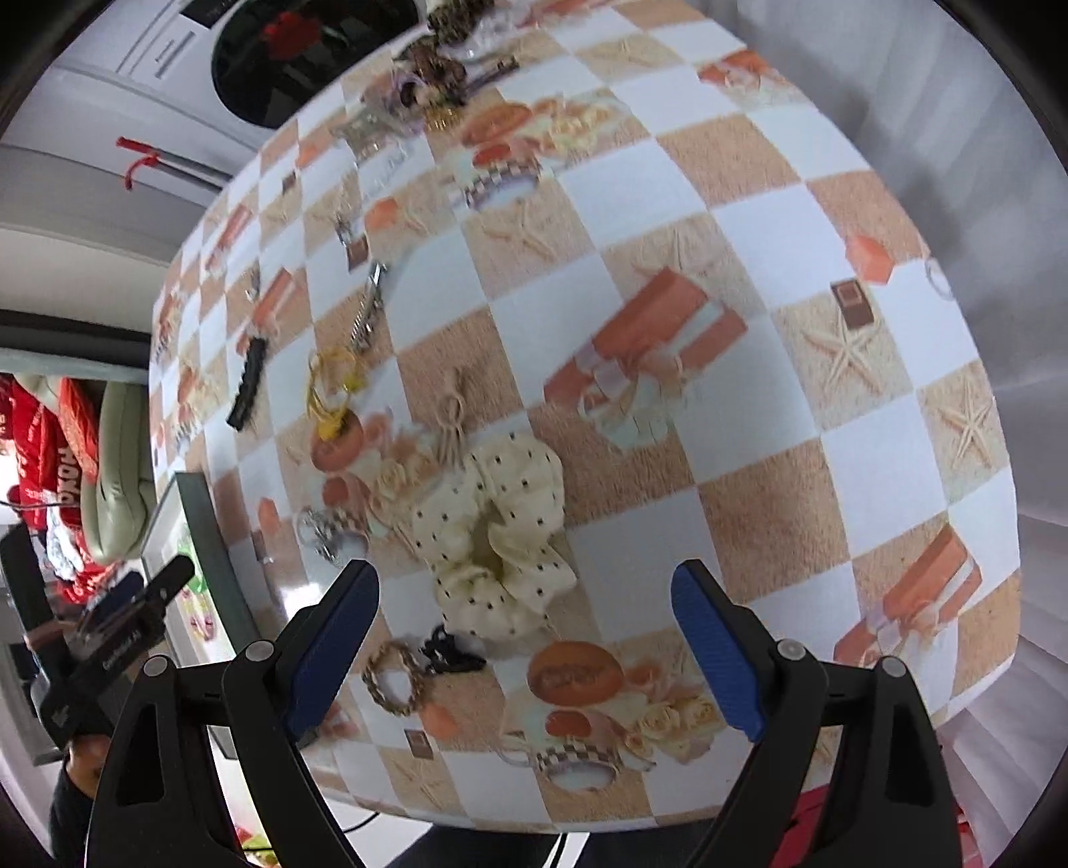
Operator: If a depth cutoff kept only the closer of the scrunchie and the black hair clip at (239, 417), would the scrunchie be cut out?
Robot: No.
Operator: Exchanging the black hair clip with the scrunchie, does the scrunchie travel toward the image's right or left side?
Robot: Left.
Operator: Would the centre of the photo get closer to the black hair clip if the black hair clip were nudged slightly leftward?
Robot: No.
Operator: Which direction should the black hair clip be pushed, toward the camera or away from the camera, so it ends up the same distance from the lens as the scrunchie?
Robot: Toward the camera.
